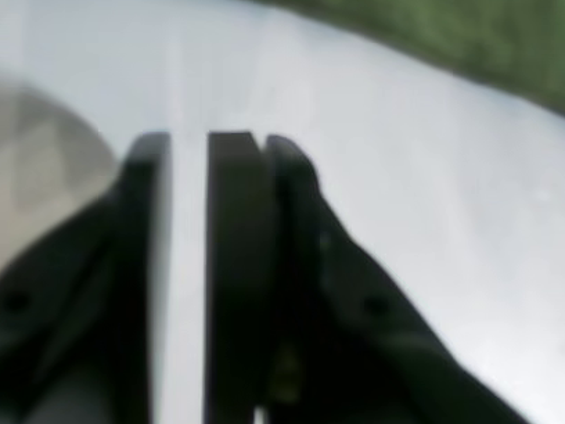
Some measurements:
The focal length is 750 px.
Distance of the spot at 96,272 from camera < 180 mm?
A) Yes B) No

A) Yes

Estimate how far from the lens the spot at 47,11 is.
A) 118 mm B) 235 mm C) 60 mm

A) 118 mm

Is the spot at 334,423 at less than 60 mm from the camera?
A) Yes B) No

B) No

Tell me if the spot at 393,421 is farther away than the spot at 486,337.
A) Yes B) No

B) No

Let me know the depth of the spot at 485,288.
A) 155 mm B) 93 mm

A) 155 mm

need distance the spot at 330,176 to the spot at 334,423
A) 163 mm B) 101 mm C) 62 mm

C) 62 mm

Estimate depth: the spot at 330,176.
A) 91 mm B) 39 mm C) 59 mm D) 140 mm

D) 140 mm

